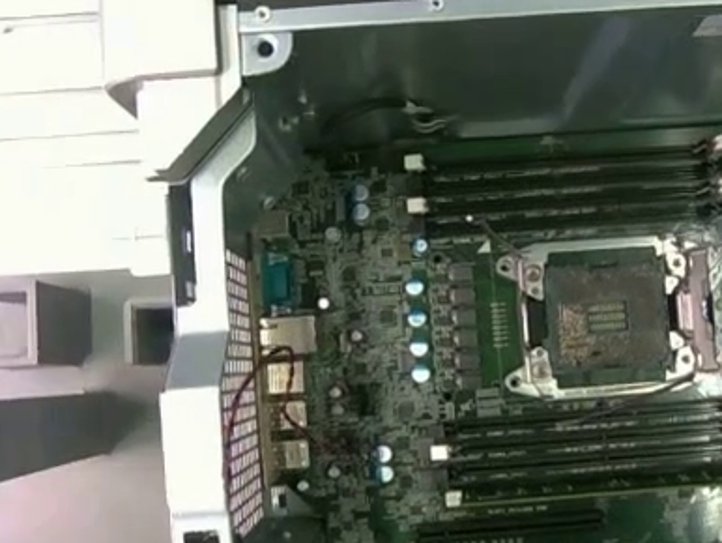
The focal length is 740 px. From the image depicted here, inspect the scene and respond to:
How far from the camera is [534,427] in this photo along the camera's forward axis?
1.134 ft

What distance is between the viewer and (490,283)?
0.357 metres

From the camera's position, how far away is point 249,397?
30.8cm

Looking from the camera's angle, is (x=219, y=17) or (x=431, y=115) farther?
(x=431, y=115)

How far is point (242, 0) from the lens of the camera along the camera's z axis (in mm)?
223

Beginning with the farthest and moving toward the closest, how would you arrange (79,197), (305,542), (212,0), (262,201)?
(79,197), (305,542), (262,201), (212,0)

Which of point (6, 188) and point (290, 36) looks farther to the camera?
point (6, 188)

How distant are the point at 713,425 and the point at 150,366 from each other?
0.885 ft

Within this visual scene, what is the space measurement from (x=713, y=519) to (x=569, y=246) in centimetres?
15.0

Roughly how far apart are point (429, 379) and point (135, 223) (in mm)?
170

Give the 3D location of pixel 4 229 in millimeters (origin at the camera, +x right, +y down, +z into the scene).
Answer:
(-181, -21, 397)

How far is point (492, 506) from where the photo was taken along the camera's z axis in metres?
0.343

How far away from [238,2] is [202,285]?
8.3 centimetres

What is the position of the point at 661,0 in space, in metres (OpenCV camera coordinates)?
(0.088, -0.079, 0.214)

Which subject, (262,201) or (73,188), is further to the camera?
(73,188)

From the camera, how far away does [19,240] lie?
0.395 metres

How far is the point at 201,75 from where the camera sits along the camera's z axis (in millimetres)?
222

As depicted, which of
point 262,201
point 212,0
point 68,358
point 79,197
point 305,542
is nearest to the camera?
point 212,0

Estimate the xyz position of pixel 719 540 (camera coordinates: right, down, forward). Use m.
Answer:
(0.172, 0.129, 0.334)

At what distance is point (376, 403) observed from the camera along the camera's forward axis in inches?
13.94

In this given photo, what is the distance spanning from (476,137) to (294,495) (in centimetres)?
19.3

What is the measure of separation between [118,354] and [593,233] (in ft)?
0.795

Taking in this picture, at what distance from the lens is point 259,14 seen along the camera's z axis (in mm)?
223
